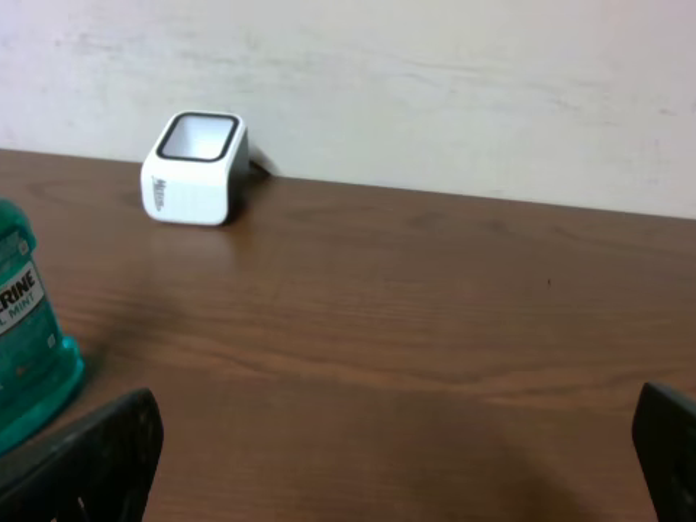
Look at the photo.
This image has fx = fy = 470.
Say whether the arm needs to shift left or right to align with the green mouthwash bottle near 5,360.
The answer is left.

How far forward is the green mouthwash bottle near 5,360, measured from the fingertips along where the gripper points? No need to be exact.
Looks like 0.12 m.

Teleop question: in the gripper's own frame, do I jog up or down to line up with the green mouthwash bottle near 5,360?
It's down in the gripper's frame.

